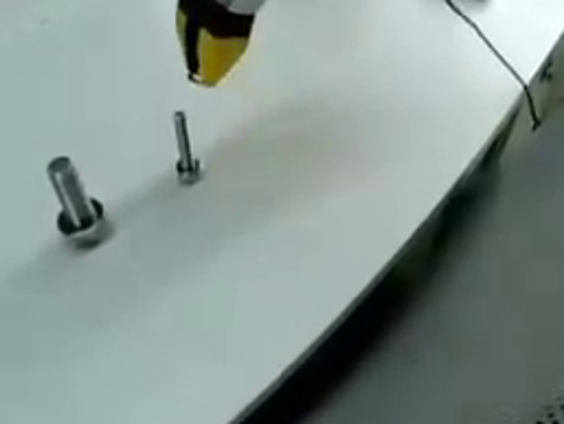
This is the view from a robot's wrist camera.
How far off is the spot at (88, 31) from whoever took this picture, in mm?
551 mm

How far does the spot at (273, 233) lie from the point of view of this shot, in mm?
325 mm

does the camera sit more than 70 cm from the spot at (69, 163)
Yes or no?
no

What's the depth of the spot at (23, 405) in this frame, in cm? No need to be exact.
23 cm

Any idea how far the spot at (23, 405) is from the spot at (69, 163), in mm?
158 mm

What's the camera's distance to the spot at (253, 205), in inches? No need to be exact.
14 in

